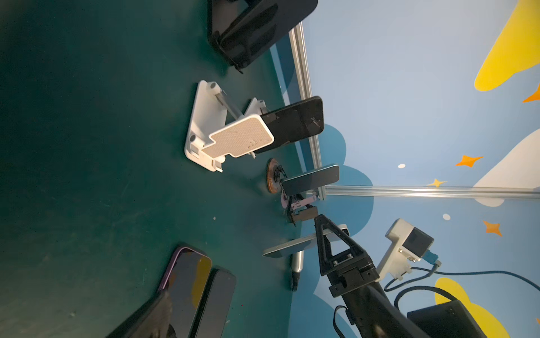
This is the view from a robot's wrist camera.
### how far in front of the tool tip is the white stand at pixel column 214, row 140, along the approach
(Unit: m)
Approximately 0.173 m

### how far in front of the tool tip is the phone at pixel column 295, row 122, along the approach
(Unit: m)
Approximately 0.282 m

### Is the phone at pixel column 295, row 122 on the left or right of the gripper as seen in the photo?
Right

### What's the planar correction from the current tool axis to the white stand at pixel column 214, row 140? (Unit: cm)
6.0 cm left, 3.1 cm up

